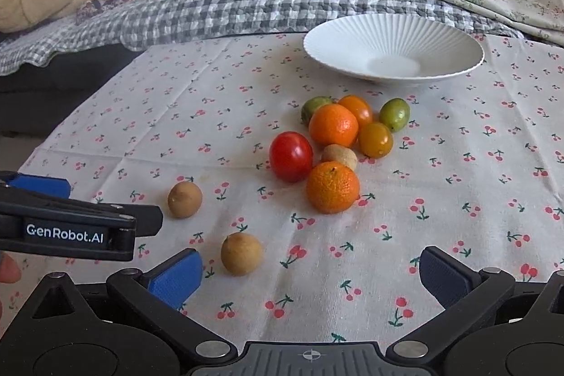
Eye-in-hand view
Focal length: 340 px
- Looking from the camera, on which side of the green fruit at (396,112) would you find the red tomato at (290,151), right or left?
- Left.
- In a swap of the green fruit at (396,112) and the red tomato at (290,151), is the green fruit at (396,112)'s trip across the image toward the left or right?
- Left.
